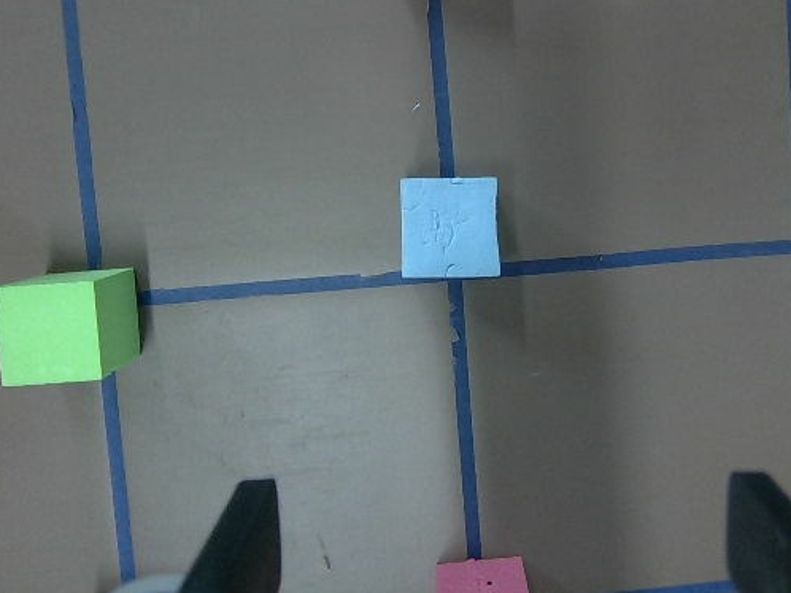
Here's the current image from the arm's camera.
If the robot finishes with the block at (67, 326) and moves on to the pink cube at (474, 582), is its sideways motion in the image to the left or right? right
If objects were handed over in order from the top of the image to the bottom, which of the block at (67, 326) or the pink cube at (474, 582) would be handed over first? the block
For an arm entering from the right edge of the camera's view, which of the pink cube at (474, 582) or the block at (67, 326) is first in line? the pink cube
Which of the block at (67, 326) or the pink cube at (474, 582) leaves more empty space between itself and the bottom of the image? the block
